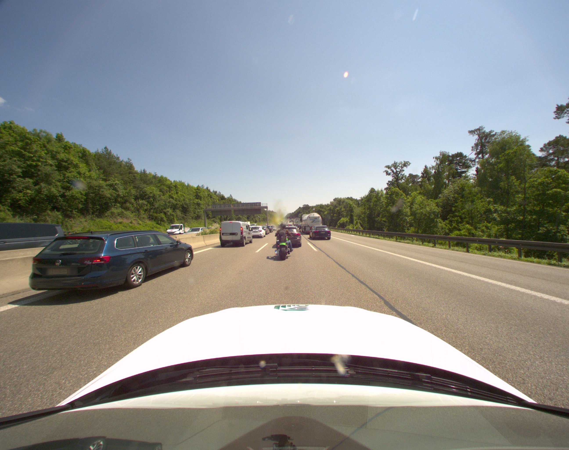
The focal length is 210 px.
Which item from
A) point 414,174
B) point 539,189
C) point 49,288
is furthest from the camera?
point 414,174

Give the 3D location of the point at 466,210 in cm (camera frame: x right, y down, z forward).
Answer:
(2098, -159, 2509)

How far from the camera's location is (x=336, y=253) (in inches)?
439

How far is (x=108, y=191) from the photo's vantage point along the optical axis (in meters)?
40.6

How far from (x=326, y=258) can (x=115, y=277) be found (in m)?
7.48

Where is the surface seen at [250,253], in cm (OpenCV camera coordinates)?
(-209, 161, 1180)

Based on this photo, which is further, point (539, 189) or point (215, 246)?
point (539, 189)

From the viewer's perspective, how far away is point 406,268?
7.15m

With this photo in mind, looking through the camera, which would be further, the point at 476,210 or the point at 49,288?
the point at 476,210

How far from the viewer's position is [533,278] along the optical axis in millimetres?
5744

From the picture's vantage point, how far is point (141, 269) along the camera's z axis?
5636mm

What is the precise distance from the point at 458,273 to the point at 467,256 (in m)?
4.29

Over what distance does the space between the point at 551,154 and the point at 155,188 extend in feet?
295

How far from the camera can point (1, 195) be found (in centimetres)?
2832

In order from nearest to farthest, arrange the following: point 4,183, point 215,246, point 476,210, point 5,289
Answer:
1. point 5,289
2. point 215,246
3. point 476,210
4. point 4,183

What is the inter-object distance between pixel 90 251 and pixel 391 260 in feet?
31.1

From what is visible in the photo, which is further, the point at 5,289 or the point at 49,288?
the point at 5,289

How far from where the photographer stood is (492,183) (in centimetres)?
3035

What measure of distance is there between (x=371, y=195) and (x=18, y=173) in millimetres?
61338

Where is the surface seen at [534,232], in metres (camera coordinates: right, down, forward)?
(22.21, 0.76, 19.20)

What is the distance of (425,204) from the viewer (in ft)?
92.6

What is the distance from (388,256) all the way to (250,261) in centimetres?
639

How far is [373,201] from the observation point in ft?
168
